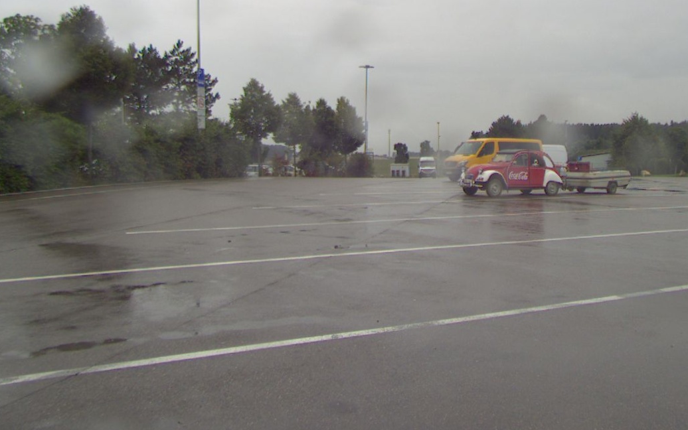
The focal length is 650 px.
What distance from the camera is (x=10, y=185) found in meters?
20.1

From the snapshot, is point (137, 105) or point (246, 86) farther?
point (137, 105)

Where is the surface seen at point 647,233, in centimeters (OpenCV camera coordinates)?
(543, 30, 1164)

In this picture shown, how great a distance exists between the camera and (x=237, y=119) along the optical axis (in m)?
34.3

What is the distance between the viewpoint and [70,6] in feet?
77.7

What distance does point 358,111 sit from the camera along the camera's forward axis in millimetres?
54229

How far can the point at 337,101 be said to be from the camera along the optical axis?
54.7 m

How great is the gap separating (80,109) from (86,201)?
894 cm

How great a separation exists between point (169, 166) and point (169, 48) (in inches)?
1366

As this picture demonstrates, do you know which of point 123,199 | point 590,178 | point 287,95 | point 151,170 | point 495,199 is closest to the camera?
point 123,199

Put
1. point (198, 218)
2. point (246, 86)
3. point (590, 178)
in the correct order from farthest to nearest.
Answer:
1. point (246, 86)
2. point (590, 178)
3. point (198, 218)

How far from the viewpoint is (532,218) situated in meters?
21.7

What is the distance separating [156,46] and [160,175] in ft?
120

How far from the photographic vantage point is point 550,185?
71.9 feet

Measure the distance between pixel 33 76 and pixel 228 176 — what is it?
12.4 m

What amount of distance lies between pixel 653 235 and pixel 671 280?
14.3 ft

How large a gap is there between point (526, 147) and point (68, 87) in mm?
15805

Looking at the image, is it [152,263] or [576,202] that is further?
[576,202]

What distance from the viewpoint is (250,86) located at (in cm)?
3701

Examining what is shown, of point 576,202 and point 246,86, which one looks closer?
point 576,202

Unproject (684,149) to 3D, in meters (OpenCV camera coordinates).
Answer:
(41.19, -7.62, 77.93)

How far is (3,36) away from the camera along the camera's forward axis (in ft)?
186

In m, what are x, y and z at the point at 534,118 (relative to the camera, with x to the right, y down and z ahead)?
(17.16, -8.37, 58.07)
